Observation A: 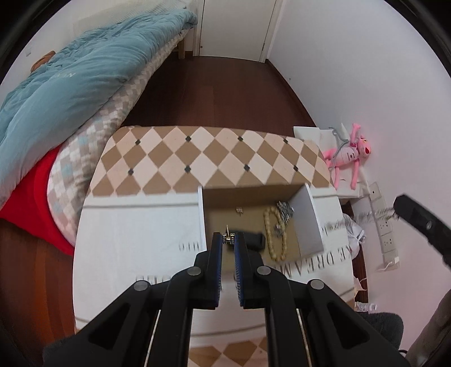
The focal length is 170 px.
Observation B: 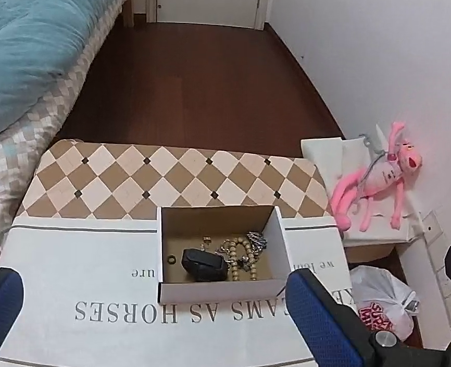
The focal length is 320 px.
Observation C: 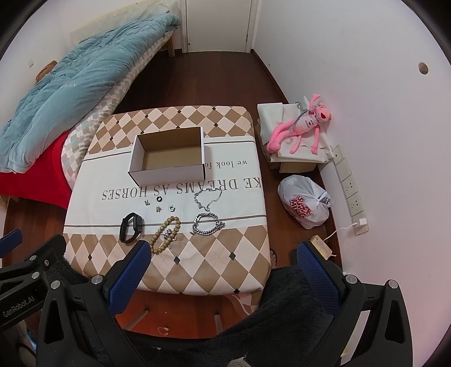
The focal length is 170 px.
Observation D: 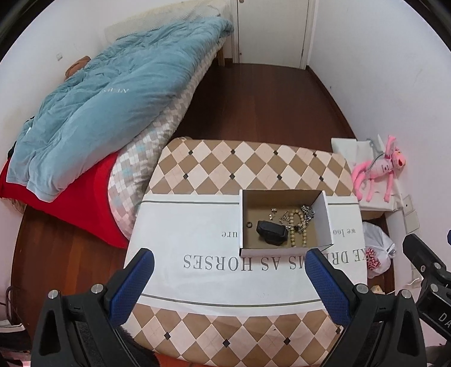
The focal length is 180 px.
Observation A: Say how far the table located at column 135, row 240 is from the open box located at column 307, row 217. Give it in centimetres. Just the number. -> 29.7
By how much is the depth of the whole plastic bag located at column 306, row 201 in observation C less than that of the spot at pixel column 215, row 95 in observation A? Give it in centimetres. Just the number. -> 51.5
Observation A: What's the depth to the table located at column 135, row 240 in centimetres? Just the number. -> 26.0
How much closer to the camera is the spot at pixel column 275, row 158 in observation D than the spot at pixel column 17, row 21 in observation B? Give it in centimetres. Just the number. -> 11.7
